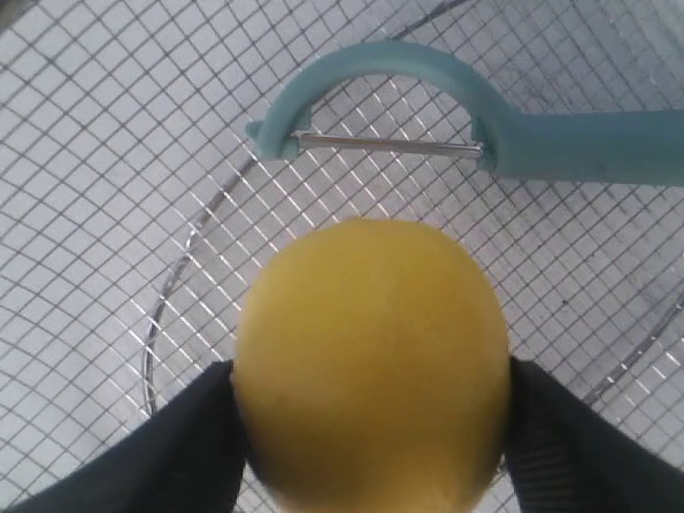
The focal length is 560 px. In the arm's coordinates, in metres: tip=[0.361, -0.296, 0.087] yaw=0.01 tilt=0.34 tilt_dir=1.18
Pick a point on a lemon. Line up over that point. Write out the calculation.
Lemon: at (374, 373)
Going straight down, the gripper lands at: (374, 401)
Error right in the image ≈ -0.003 m
Error up in the image ≈ 0.012 m
Image right, in the arm's axes = (cos(yaw), sin(yaw)) = (cos(0.01), sin(0.01)) = (1.000, 0.010)
Image up, in the arm's axes = (-sin(yaw), cos(yaw)) = (-0.010, 1.000)
Move = error right * image right + error up * image up = -0.003 * (1.000, 0.010) + 0.012 * (-0.010, 1.000) = (-0.003, 0.012) m
New position = tip + move = (0.361, -0.296) + (-0.003, 0.012) = (0.358, -0.284) m
Distance to move = sqrt((-0.003)^2 + 0.012^2) = 0.012 m
Lined up before the move (within 0.02 m)? 0.012 < 0.02, so yes
